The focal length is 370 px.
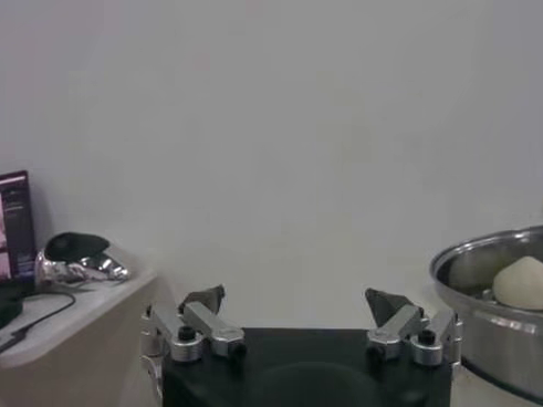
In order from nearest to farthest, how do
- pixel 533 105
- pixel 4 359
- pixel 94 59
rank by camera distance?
pixel 4 359
pixel 533 105
pixel 94 59

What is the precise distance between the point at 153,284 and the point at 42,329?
11.30 inches

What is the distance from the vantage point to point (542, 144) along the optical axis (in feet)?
2.097

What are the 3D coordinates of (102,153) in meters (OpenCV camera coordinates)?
(-0.349, -0.104, 0.763)

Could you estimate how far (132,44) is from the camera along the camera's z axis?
740 millimetres

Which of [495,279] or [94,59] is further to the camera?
[94,59]

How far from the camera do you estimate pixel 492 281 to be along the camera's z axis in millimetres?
444

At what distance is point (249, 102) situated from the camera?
0.714 m

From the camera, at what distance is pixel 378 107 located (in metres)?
0.680

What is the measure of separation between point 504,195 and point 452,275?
331 millimetres

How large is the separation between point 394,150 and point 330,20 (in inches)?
10.72

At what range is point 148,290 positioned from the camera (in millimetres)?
768

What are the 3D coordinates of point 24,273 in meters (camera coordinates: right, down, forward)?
(-0.492, 0.140, 0.733)

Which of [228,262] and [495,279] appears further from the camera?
[228,262]

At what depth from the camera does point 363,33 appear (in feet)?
2.220

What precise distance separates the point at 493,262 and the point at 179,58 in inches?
25.54

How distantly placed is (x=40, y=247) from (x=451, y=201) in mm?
852

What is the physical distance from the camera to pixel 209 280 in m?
0.750

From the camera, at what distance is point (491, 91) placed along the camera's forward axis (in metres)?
0.648

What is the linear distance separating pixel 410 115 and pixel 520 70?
0.667 ft

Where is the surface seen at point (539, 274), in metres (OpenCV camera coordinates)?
(0.307, 0.082, 0.404)

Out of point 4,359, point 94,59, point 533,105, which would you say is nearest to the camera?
point 4,359

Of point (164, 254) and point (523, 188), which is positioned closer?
point (523, 188)
